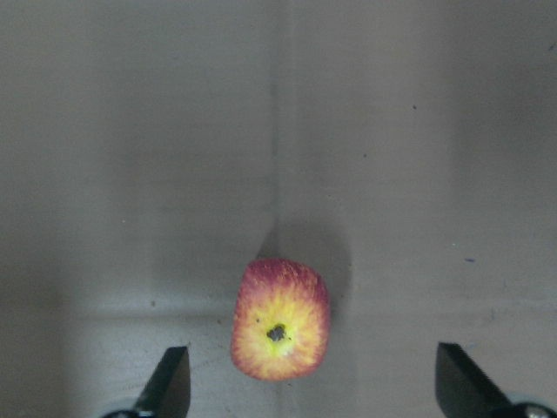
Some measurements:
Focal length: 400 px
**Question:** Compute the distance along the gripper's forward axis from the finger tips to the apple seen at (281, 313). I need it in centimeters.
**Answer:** 6 centimeters.

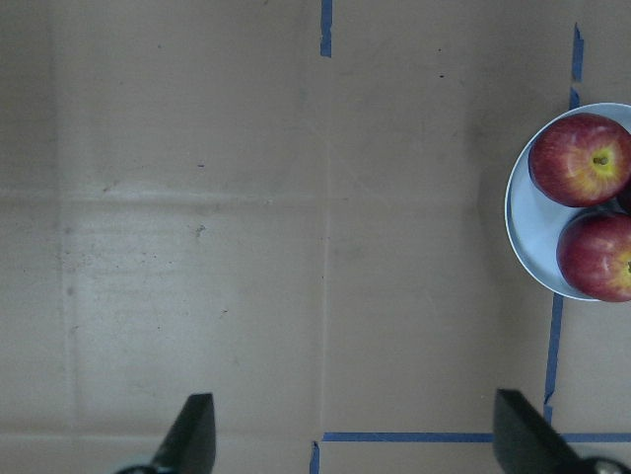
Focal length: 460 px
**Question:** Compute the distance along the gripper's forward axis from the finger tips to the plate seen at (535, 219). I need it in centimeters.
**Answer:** 28 centimeters.

